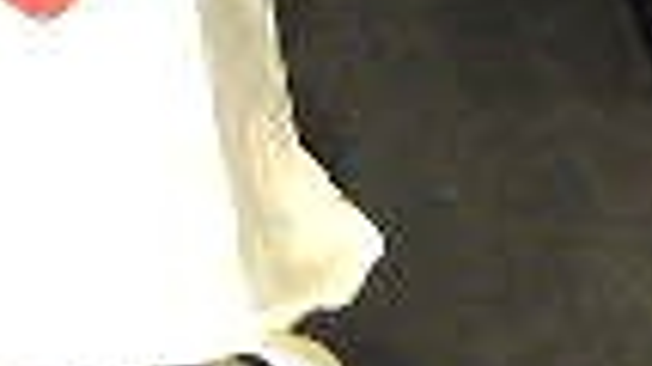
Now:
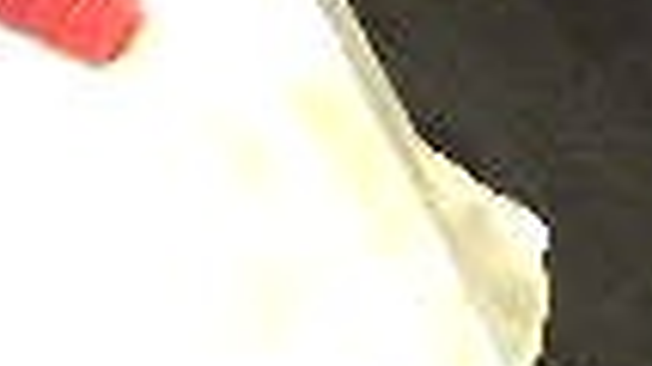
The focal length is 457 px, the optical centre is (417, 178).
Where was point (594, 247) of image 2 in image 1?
[430, 269]
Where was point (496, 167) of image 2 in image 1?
[351, 173]
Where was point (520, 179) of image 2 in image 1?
[374, 190]
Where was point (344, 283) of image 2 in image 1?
[157, 219]
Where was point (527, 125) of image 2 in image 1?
[400, 148]
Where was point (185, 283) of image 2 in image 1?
[51, 192]
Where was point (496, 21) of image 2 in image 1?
[401, 49]
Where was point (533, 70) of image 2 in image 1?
[420, 101]
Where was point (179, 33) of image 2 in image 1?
[103, 11]
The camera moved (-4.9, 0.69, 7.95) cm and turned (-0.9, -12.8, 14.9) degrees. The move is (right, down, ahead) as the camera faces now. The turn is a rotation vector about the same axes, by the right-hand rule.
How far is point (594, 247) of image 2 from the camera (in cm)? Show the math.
Match in image 1: (430, 269)
Lens distortion: too large to triangulate
Depth ≈ 79.3 cm
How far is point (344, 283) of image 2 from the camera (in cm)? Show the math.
Match in image 1: (157, 219)
Lens distortion: too large to triangulate
Depth ≈ 17.0 cm
